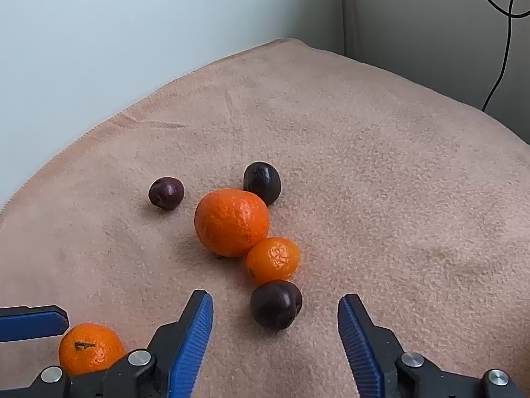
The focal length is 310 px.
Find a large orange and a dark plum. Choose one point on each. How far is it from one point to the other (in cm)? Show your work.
Large orange: at (233, 220), depth ~ 15.3 cm
Dark plum: at (260, 178), depth ~ 18.2 cm
Difference in the image plane ~ 2.9 cm
Depth difference = 18.2 - 15.3 = 2.9 cm
Straight-line distance = sqrt(difference in the image plane**2 + depth difference**2) = sqrt(2.9**2 + 2.9**2) = 4.1 cm
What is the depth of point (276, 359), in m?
0.131
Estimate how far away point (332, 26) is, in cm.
41.6
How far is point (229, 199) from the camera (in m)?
0.157
